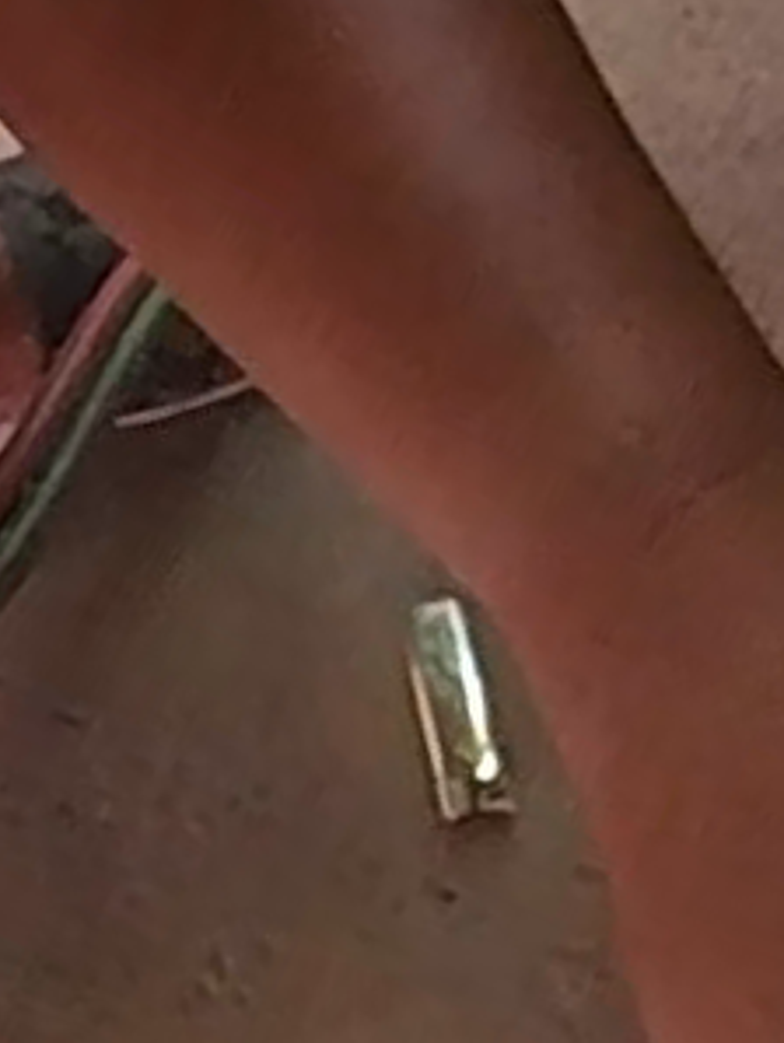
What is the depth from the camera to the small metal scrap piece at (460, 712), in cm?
74.2
